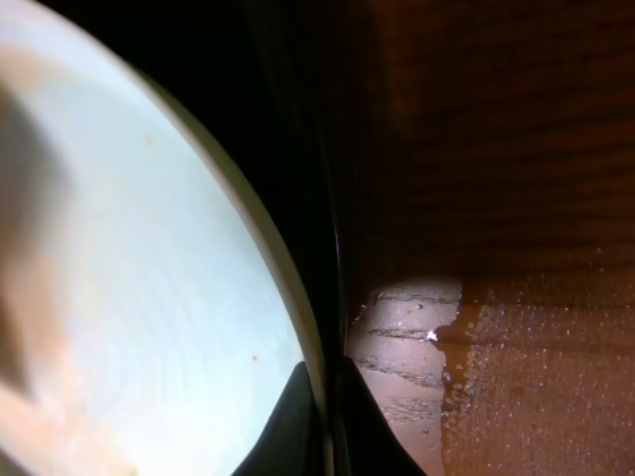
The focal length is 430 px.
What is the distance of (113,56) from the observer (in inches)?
3.89

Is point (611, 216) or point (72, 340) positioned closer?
point (611, 216)

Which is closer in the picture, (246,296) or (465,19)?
(465,19)

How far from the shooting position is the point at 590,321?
99 millimetres

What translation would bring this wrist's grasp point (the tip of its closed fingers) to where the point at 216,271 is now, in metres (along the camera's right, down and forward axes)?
(-0.024, -0.026, 0.011)

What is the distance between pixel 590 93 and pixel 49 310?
15.2 centimetres

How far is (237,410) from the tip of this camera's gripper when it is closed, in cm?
3.2

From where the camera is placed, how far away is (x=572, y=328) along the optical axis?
101 millimetres

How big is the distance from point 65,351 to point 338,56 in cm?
11.9

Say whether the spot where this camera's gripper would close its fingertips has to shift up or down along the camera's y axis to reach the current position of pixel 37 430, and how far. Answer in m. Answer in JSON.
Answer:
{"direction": "down", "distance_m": 0.031}

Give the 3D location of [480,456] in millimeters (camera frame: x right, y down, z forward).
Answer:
(47, 63, 123)

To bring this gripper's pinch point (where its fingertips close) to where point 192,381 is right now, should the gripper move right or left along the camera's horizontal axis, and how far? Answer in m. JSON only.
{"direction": "left", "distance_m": 0.034}

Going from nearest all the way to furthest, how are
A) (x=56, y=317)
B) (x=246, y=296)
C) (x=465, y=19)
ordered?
(x=465, y=19), (x=246, y=296), (x=56, y=317)

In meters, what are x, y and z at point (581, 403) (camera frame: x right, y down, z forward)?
(0.067, 0.042, 0.108)

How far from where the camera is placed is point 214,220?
0.101 m

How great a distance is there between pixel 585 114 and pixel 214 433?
120mm

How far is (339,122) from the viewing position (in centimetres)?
9.8

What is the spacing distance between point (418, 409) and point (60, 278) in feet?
0.366

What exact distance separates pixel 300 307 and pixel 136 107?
60 mm

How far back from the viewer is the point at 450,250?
0.102 m

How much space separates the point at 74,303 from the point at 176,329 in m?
0.036

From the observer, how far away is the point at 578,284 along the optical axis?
0.097m

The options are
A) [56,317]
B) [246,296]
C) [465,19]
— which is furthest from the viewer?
[56,317]

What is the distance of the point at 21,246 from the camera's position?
12.7 cm

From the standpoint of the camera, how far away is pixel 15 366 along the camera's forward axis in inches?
5.59

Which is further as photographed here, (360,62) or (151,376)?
(151,376)

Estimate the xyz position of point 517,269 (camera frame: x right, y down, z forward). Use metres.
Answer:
(0.046, 0.007, 0.100)
